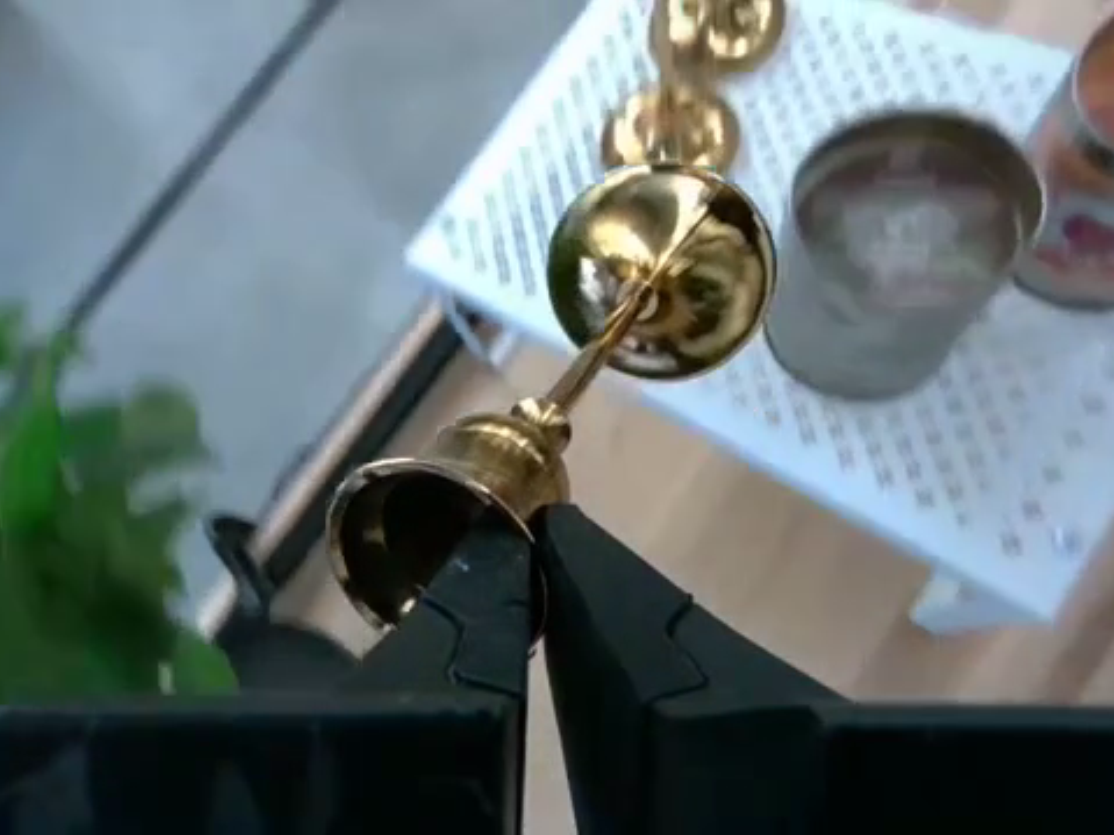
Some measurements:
A grasp on the round tin at <912, 217> requires a jaw opening of about 7.3 centimetres.
The round tin at <912, 217> lies at roughly 25.8 centimetres from the camera.
